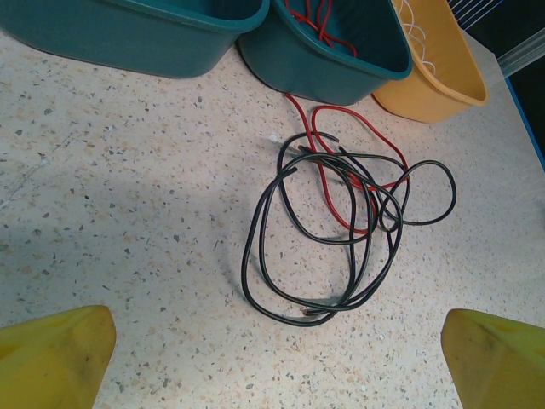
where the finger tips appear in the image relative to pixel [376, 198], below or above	below
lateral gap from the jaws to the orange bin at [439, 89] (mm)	158 right
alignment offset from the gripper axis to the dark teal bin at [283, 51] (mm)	3 right / 62 up
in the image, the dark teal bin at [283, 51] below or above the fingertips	above
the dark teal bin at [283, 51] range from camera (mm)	240
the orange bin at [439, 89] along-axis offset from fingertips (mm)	275
